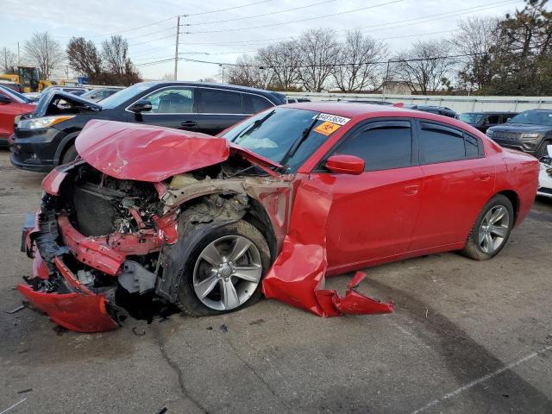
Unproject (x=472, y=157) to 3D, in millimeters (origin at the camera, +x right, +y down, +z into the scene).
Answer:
(2048, -518, 4430)

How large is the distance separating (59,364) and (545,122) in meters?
13.8

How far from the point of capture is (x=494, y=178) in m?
4.55

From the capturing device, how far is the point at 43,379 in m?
2.45

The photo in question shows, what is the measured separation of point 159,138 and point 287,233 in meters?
1.22

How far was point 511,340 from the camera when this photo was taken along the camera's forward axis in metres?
3.27

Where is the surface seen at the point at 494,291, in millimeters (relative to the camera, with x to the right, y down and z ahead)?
(2131, 820, 4137)

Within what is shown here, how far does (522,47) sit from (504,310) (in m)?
42.5

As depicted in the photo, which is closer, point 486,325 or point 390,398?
point 390,398

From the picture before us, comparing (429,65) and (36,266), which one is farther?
(429,65)

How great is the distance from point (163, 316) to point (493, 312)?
279 centimetres

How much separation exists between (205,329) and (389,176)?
2.00 m

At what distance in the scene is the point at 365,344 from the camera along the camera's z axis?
10.0 feet

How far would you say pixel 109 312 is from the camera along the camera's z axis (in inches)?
108

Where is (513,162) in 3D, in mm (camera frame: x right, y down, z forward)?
(2668, -499, 4766)

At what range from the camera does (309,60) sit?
66.8 m

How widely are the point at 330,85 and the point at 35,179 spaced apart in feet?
209

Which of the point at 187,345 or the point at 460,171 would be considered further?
the point at 460,171

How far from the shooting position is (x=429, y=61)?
194 ft

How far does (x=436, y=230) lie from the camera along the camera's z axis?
13.8ft

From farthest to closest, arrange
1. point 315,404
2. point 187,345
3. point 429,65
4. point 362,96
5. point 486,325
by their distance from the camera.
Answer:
point 429,65, point 362,96, point 486,325, point 187,345, point 315,404

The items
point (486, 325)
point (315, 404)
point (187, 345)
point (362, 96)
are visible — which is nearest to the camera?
point (315, 404)

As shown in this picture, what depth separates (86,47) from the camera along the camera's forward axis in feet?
222
